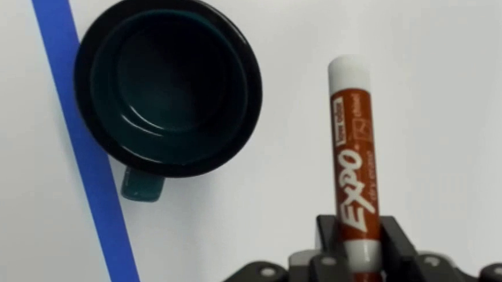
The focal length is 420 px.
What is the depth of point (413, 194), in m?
0.405
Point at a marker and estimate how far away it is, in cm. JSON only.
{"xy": [354, 152], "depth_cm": 16.0}
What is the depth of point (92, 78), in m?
0.226
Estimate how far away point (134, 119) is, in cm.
29.6
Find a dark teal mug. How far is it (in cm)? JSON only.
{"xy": [167, 73], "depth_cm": 30.3}
